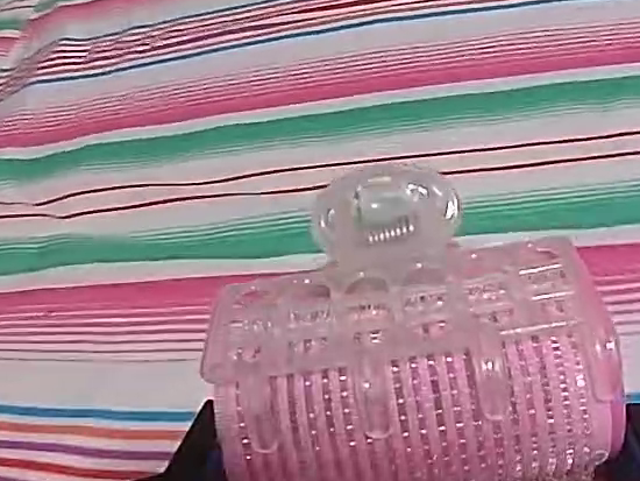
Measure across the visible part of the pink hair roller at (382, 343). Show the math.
Real span ~ 6.3 cm
Edge pixels: (204, 375), (600, 304)
Span in pixels = sqrt((600 - 204)**2 + (375 - 304)**2) = 402 px
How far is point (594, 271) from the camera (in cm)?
15.2
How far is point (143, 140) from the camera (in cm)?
21.9
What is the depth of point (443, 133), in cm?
19.4
